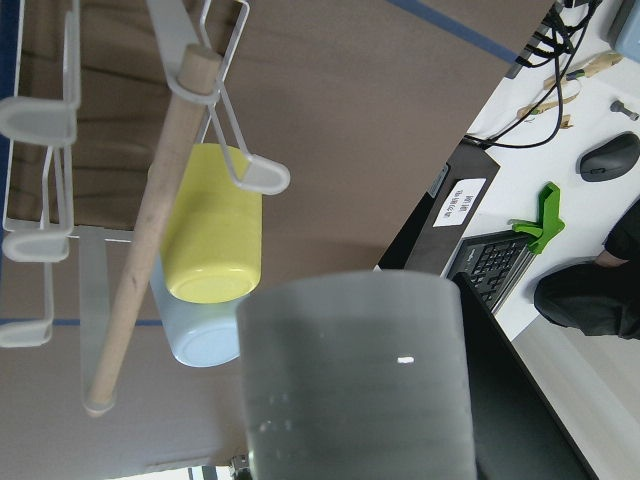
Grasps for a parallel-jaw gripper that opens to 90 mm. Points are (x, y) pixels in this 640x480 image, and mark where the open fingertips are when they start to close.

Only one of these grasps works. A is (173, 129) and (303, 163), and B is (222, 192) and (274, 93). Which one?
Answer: B

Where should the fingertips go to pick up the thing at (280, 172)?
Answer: [[203, 179], [287, 108]]

